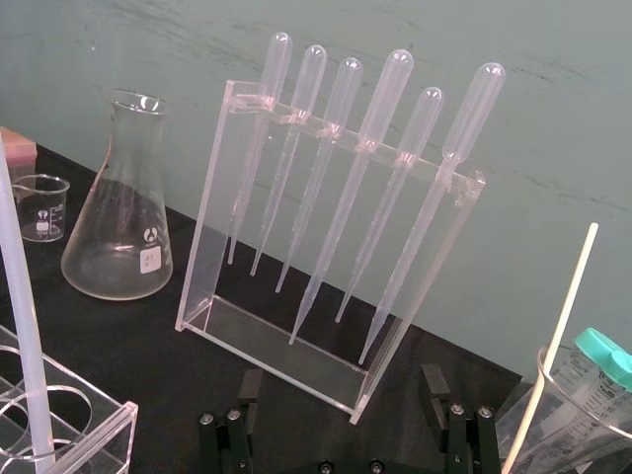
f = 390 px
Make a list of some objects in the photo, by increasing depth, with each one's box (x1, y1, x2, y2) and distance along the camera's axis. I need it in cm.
- plastic transfer pipette: [358, 63, 505, 364], 19.8 cm
- plastic transfer pipette: [289, 49, 414, 344], 19.8 cm
- plastic transfer pipette: [336, 87, 442, 322], 20.2 cm
- plastic transfer pipette: [276, 57, 362, 292], 21.1 cm
- small glass beaker: [499, 348, 632, 474], 21.5 cm
- plastic transfer pipette: [251, 44, 327, 276], 21.9 cm
- plastic transfer pipette: [228, 33, 292, 265], 22.5 cm
- clear acrylic pipette rack: [176, 39, 485, 424], 29.0 cm
- glass erlenmeyer flask: [61, 91, 173, 300], 29.4 cm
- small glass beaker: [12, 174, 70, 242], 32.8 cm
- pink box: [0, 127, 37, 181], 37.1 cm

